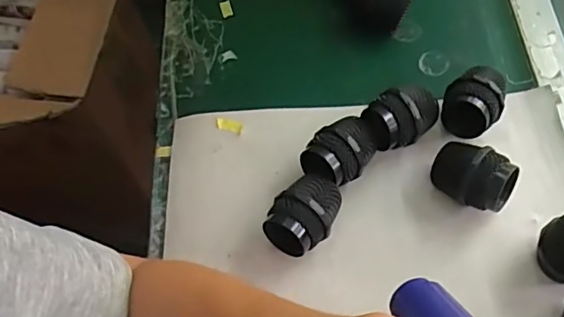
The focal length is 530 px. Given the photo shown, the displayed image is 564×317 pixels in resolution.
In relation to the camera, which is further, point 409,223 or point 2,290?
point 409,223

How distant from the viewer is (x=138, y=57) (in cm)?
91.0

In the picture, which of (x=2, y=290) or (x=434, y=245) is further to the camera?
(x=434, y=245)

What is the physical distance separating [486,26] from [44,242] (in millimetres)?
427

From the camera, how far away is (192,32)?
566 millimetres

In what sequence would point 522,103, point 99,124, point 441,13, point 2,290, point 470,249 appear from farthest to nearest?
point 99,124 > point 441,13 > point 522,103 > point 470,249 > point 2,290

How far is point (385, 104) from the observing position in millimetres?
432

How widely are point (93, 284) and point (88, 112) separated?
668mm

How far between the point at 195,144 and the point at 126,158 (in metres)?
0.570

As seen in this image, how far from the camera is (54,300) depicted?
284 millimetres

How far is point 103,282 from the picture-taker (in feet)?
1.019

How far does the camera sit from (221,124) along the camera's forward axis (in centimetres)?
48.6

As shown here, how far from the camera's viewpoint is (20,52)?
98.1 cm

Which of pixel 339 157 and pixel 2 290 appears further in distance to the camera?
pixel 339 157

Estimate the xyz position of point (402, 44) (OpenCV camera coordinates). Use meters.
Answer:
(0.118, -0.110, 0.519)

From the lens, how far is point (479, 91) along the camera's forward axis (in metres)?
0.425

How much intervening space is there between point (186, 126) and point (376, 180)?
0.181m

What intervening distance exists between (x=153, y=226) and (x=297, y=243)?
13.4 centimetres

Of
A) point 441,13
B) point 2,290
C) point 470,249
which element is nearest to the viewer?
point 2,290

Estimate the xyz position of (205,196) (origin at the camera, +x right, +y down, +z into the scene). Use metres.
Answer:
(-0.064, 0.033, 0.454)

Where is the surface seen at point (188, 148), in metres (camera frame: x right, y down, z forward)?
(-0.083, -0.008, 0.480)

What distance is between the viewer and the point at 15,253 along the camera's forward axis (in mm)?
278

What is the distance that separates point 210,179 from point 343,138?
0.405ft
